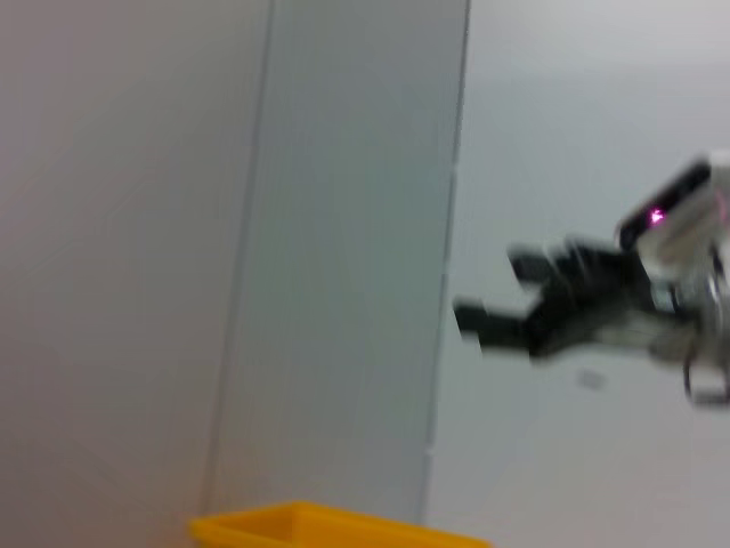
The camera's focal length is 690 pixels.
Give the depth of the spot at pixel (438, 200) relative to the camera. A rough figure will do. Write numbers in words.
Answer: Ninety-four centimetres
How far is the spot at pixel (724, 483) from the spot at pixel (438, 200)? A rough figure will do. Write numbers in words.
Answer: Forty-seven centimetres
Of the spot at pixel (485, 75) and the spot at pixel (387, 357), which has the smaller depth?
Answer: The spot at pixel (387, 357)
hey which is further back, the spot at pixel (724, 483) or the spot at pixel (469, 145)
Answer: The spot at pixel (469, 145)
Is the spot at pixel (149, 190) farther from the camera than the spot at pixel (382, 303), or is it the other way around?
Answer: The spot at pixel (382, 303)
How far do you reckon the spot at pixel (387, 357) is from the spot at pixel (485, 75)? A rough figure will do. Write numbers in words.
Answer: Forty-four centimetres
